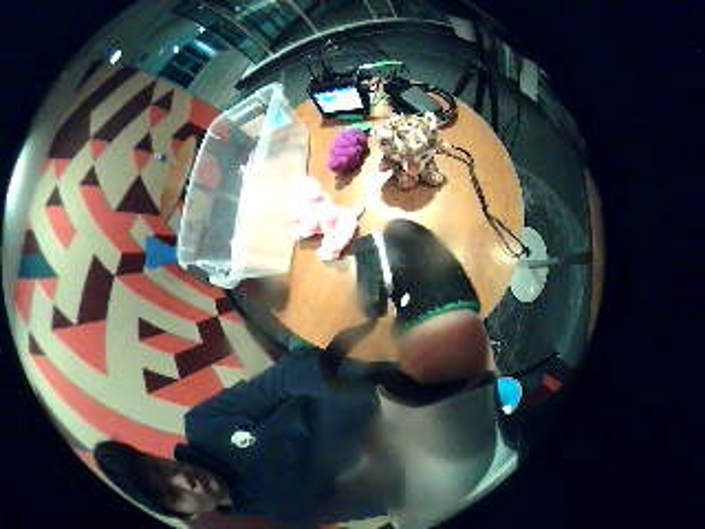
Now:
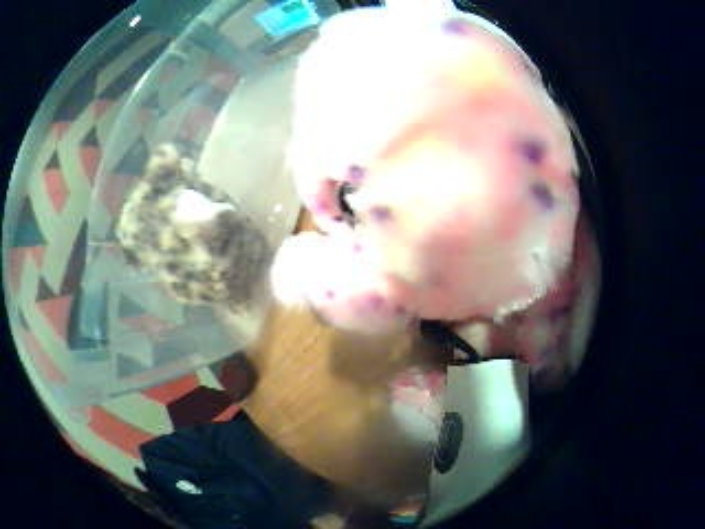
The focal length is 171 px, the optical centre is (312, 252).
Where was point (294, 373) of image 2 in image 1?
[303, 283]
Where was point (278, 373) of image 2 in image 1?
[297, 287]
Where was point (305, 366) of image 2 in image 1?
[307, 277]
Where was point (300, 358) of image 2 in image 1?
[305, 274]
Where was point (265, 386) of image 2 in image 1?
[291, 300]
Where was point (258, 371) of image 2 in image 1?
[287, 293]
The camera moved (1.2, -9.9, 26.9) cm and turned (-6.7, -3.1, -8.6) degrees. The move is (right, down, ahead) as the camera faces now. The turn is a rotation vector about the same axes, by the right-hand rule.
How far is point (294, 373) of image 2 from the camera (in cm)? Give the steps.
Match in image 1: (303, 283)
Lens distortion: too large to triangulate
Depth by eye ≈ 14.9 cm
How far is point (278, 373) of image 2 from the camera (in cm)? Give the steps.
Match in image 1: (297, 287)
Lens distortion: too large to triangulate
Depth by eye ≈ 15.9 cm
